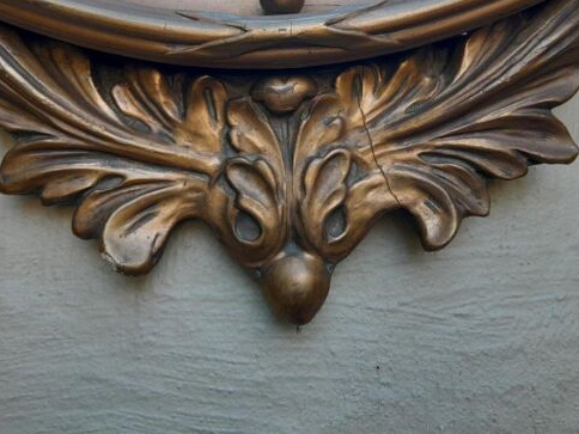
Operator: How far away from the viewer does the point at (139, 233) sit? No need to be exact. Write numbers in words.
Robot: Seventy-two centimetres
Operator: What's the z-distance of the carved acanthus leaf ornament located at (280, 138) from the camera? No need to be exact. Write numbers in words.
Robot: Seventy-three centimetres
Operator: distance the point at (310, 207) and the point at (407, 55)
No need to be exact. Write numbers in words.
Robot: Nine centimetres
